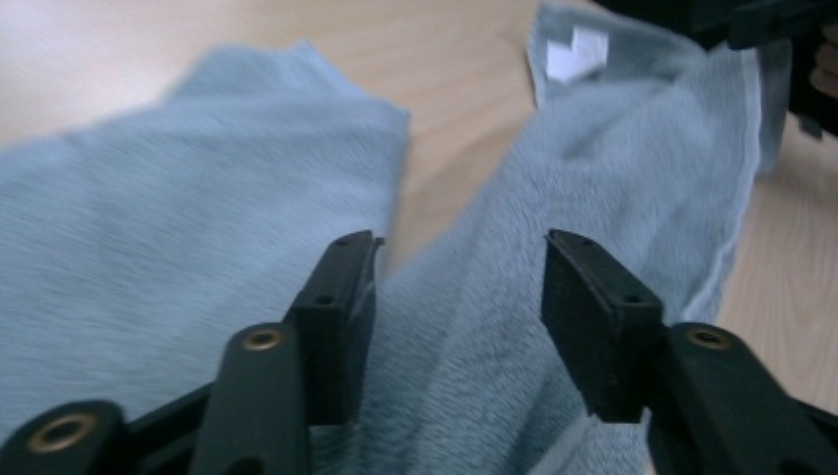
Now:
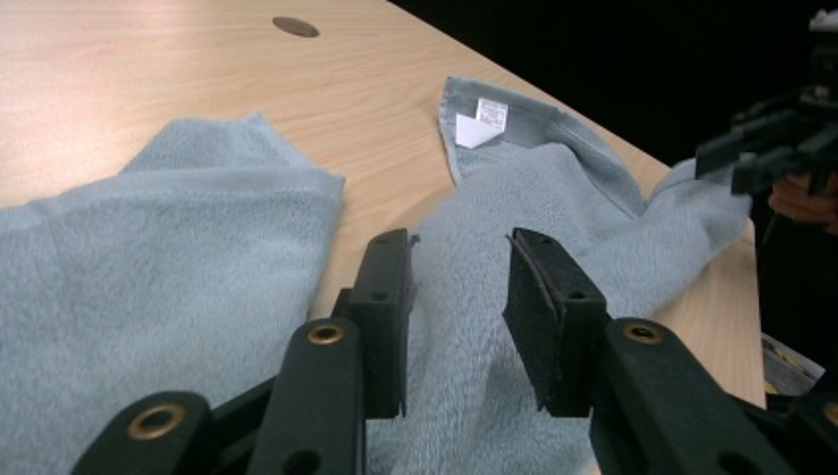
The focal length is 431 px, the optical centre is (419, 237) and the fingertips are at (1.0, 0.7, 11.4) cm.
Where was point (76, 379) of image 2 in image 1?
[113, 344]
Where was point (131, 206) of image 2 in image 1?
[173, 140]
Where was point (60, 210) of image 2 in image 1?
[93, 143]
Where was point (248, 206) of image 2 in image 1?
[304, 142]
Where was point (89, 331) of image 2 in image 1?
[129, 286]
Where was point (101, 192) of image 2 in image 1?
[140, 124]
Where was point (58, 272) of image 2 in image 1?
[92, 214]
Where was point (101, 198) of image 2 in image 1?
[140, 130]
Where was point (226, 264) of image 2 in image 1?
[283, 208]
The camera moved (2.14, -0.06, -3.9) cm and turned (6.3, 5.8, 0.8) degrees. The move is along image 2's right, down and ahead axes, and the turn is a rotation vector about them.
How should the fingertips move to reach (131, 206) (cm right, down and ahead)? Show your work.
In image 1: (173, 140)
Lens distortion: small, but the point shifts too little to triangulate reliably
Depth ≈ 19.3 cm
Right of the camera = (x − centre x) × depth / focal length = (131 − 419) × 19.3 / 431 = -12.9 cm
Down from the camera = (y − centre y) × depth / focal length = (206 − 237) × 19.3 / 431 = -1.4 cm
Offset = (right, down, depth) − fingertips = (-12.9, -1.4, 19.3) − (1.0, 0.7, 11.4) = (-13.9, -2.1, 7.9) cm
Is that point where the fingertips would close? no
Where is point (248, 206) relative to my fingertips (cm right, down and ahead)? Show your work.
In image 1: (304, 142)
Lens distortion: small, but the point shifts too little to triangulate reliably
Depth ≈ 22.4 cm
Right of the camera = (x − centre x) × depth / focal length = (248 − 419) × 22.4 / 431 = -8.9 cm
Down from the camera = (y − centre y) × depth / focal length = (206 − 237) × 22.4 / 431 = -1.6 cm
Offset = (right, down, depth) − fingertips = (-8.9, -1.6, 22.4) − (1.0, 0.7, 11.4) = (-9.9, -2.3, 11.0) cm
Is that point where the fingertips would close? no
